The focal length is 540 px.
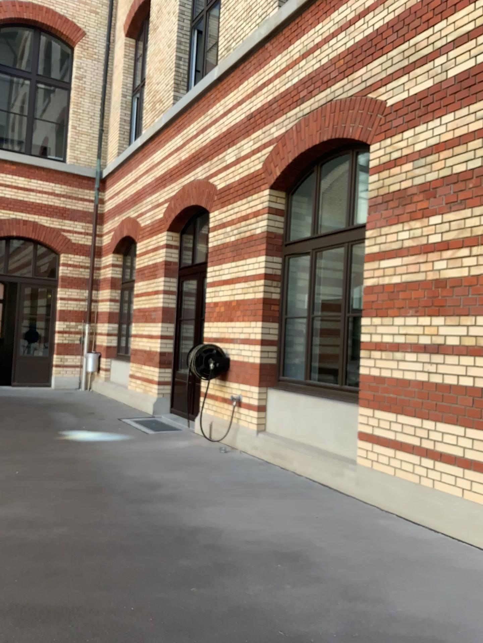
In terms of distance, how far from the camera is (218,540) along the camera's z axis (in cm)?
362

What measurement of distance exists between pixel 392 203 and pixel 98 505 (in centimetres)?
344

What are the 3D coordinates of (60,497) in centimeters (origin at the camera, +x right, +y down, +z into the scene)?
(-147, 143, 436)

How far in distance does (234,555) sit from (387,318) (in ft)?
7.49

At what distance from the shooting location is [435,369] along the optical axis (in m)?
4.09

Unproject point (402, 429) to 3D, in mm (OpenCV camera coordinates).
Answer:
(1277, 879, 4324)

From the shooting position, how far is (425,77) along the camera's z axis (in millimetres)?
4371

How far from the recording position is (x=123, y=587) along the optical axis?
2.93 metres

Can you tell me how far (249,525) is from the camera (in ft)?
12.9

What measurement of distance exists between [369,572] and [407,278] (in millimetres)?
2262

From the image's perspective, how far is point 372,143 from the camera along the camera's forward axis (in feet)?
16.0

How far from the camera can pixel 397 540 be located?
3689mm

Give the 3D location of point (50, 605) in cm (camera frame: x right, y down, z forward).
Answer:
(-97, 145, 274)

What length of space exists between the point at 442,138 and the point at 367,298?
1.44 meters

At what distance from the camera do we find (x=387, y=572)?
3.18m

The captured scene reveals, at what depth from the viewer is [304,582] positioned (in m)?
3.04
